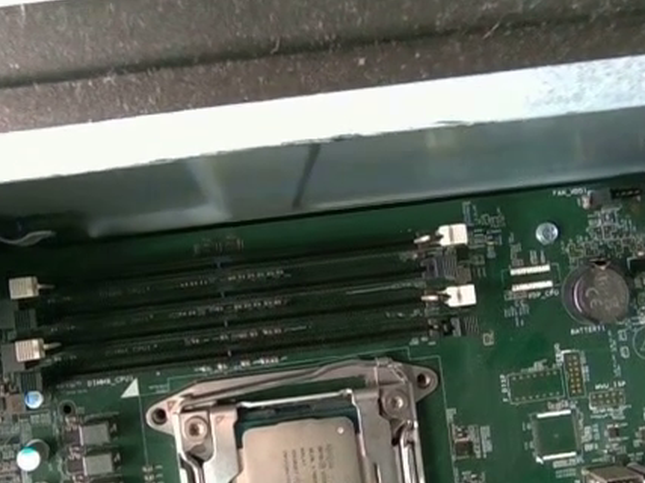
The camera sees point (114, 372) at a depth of 203 millimetres.
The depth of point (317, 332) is 209 millimetres.
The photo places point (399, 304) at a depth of 210 millimetres.
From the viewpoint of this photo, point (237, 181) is 151 millimetres away.
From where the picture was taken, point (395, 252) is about 214 millimetres away.
